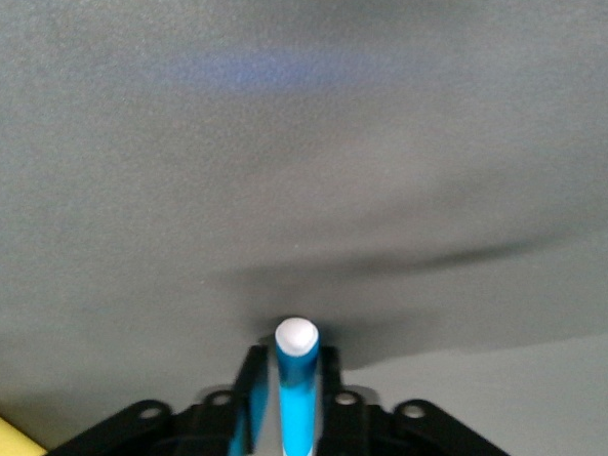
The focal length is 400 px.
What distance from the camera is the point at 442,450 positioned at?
0.09m

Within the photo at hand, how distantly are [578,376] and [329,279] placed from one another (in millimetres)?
115

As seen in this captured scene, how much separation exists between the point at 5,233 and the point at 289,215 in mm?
88

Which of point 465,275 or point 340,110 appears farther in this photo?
point 465,275

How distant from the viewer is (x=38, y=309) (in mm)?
145

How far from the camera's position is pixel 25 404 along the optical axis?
0.19m

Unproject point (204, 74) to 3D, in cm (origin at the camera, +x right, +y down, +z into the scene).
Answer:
(-2.2, -3.4, 8.9)

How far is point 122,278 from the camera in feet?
0.43

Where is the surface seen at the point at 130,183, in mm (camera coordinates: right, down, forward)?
(-47, -12, 108)

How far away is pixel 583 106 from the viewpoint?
0.09m

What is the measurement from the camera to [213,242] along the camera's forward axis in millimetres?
120

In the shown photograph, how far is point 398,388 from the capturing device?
6.57 inches

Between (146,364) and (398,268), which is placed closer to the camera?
(398,268)

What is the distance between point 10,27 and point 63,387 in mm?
157

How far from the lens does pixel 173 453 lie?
0.09 meters

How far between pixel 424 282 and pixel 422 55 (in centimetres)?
7.0

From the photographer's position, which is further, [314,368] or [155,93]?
[314,368]

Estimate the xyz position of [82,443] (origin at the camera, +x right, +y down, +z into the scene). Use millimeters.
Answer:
(-56, 54, 99)

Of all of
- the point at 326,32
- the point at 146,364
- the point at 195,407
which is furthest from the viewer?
the point at 146,364

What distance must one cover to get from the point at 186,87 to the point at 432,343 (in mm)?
120

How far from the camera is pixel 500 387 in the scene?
0.535ft

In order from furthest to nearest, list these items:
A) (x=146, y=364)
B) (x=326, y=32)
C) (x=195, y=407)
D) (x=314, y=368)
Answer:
(x=146, y=364) > (x=314, y=368) > (x=195, y=407) > (x=326, y=32)

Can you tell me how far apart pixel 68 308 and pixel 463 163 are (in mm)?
141
